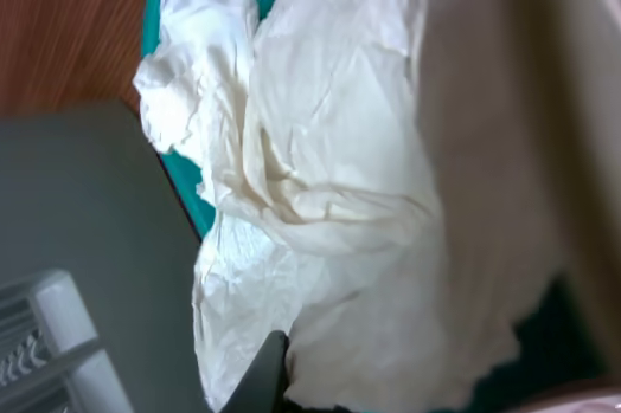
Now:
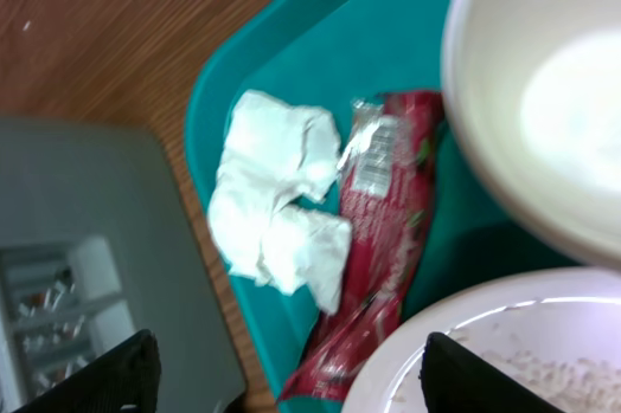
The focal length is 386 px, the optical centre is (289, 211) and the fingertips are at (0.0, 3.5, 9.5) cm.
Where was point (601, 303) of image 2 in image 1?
out of view
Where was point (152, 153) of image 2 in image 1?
[128, 125]
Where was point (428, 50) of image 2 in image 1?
out of view
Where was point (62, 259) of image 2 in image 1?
[27, 306]
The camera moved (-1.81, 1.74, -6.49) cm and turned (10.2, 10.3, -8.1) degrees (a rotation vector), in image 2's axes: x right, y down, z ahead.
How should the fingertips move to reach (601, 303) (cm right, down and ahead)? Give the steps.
Same point in image 1: out of view, so can't triangulate
Depth by eye ≈ 11.8 cm
Right of the camera ≈ 9.7 cm
Down from the camera ≈ 2.9 cm
Offset = (right, down, depth) − fingertips = (9.7, 2.9, 11.8) − (0.0, 3.5, 9.5) = (9.7, -0.6, 2.3) cm
If I closed now, would that point be between the fingertips? no
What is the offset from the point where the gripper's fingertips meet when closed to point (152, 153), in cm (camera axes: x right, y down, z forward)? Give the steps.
Same point in image 1: (128, 125)
Lens distortion: small
Corrected for the turn = (128, 125) rotated by (-10.2, -10.3, 8.1) degrees = (56, 162)
Shift in x = 56 − 152 = -96 px
Pixels from centre = 56 − 289 = -233 px
Depth = (focal length × move right − pixels from centre × move ahead) / shift = (386 × (-1.81) − (-233) × (-6.49)) / (-96) = (-698.66 − 1512.17) / (-96) = -2210.83 / (-96) = 23.0 cm
Right of the camera = (x − centre x) × depth / focal length = (152 − 289) × 23.0 / 386 = -8.2 cm
Down from the camera = (y − centre y) × depth / focal length = (153 − 211) × 23.0 / 386 = -3.5 cm
Offset = (right, down, depth) − fingertips = (-8.2, -3.5, 23.0) − (0.0, 3.5, 9.5) = (-8.2, -7.0, 13.5) cm
If I closed now, would that point be between the fingertips? no
